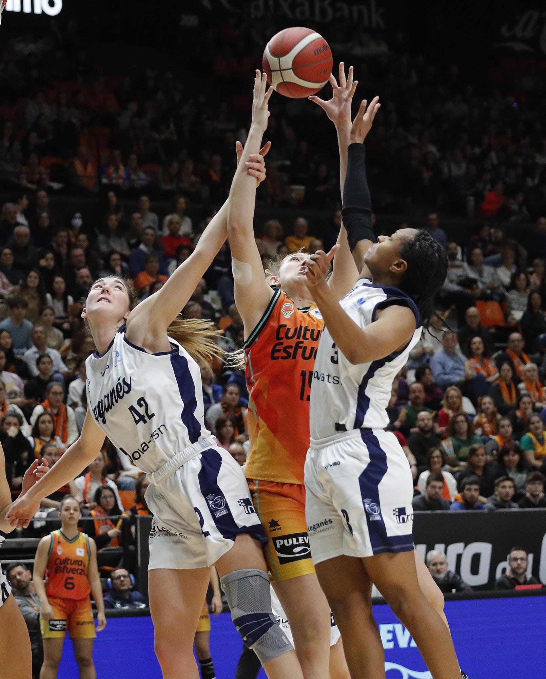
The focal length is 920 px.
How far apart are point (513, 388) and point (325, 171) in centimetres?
662

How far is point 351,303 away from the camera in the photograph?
3891 millimetres

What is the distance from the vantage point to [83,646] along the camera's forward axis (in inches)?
317

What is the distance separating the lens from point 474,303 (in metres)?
16.1

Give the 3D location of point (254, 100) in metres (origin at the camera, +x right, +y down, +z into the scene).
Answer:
(-0.09, -1.14, 4.41)

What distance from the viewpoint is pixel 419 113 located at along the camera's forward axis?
2145 cm

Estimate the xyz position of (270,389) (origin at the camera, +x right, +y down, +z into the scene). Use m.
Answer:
(-0.01, 0.24, 4.45)

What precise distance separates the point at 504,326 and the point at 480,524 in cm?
690

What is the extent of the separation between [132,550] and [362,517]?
19.6 ft

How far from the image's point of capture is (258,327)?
14.7 ft

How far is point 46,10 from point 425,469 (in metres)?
12.4

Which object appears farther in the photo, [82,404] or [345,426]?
[82,404]

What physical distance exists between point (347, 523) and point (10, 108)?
15.4 m

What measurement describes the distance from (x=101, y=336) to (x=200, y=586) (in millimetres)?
1291

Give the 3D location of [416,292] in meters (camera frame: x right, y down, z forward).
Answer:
(0.62, -0.20, 3.96)

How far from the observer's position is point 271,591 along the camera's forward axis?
601 cm

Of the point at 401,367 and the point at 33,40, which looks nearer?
the point at 401,367

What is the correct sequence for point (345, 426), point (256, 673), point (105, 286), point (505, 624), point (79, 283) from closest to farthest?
point (345, 426) < point (105, 286) < point (256, 673) < point (505, 624) < point (79, 283)

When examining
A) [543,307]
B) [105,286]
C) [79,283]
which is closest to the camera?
[105,286]

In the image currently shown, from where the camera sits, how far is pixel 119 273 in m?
13.5

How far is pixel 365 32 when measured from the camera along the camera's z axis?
22859mm

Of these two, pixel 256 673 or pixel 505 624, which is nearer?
pixel 256 673

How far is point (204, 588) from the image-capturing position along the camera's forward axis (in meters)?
4.13
